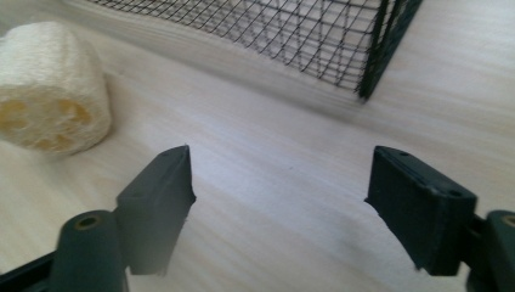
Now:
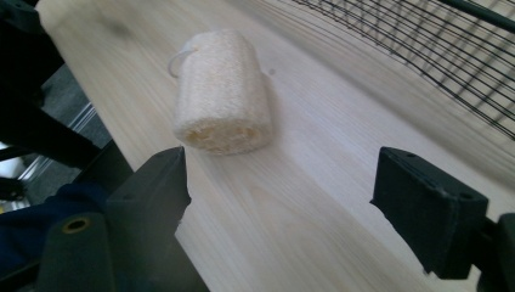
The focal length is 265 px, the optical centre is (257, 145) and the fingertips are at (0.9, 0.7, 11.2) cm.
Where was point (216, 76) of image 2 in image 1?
[26, 53]
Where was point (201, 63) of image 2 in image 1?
[10, 46]
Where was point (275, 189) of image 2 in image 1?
[121, 174]
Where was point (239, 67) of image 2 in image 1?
[57, 47]
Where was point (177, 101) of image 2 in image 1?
out of view
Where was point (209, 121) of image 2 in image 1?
[7, 89]
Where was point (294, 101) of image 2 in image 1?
[142, 91]
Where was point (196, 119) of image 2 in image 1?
out of view
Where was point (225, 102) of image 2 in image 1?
[30, 71]
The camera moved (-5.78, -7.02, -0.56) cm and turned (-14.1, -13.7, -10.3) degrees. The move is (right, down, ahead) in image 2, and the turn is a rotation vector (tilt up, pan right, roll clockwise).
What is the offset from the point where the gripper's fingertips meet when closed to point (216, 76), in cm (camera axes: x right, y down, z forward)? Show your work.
In image 1: (26, 53)
Lens distortion: small
With the camera's turn undone = (26, 53) rotated by (14.1, 13.7, 10.3) degrees = (122, -41)
Shift in y = -41 - 76 = -117 px
Pixels from centre = -41 - 145 = -186 px
Depth = (focal length * move down - pixels from centre * move ahead) / shift = (265 * (-7.02) - (-186) * (-0.56)) / (-117) = (-1860.3 - 104.16) / (-117) = -1964.46 / (-117) = 16.8 cm
Right of the camera = (x - centre x) * depth / focal length = (216 - 257) * 16.8 / 265 = -2.6 cm
Down from the camera = (y - centre y) * depth / focal length = (76 - 145) * 16.8 / 265 = -4.4 cm
From the fingertips = (right, down, depth) - fingertips = (-2.6, -4.4, 16.8) - (0.9, 0.7, 11.2) = (-3.5, -5.1, 5.6) cm
Would the fingertips close on that exact spot? no
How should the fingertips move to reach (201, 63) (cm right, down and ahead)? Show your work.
In image 1: (10, 46)
Lens distortion: small
With the camera's turn undone = (10, 46) rotated by (14.1, 13.7, 10.3) degrees = (109, -50)
Shift in y = -50 - 63 = -113 px
Pixels from centre = -50 - 145 = -195 px
Depth = (focal length * move down - pixels from centre * move ahead) / shift = (265 * (-7.02) - (-195) * (-0.56)) / (-113) = (-1860.3 - 109.2) / (-113) = -1969.5 / (-113) = 17.4 cm
Right of the camera = (x - centre x) * depth / focal length = (201 - 257) * 17.4 / 265 = -3.7 cm
Down from the camera = (y - centre y) * depth / focal length = (63 - 145) * 17.4 / 265 = -5.4 cm
From the fingertips = (right, down, depth) - fingertips = (-3.7, -5.4, 17.4) - (0.9, 0.7, 11.2) = (-4.6, -6.1, 6.2) cm
Would the fingertips close on that exact spot? no
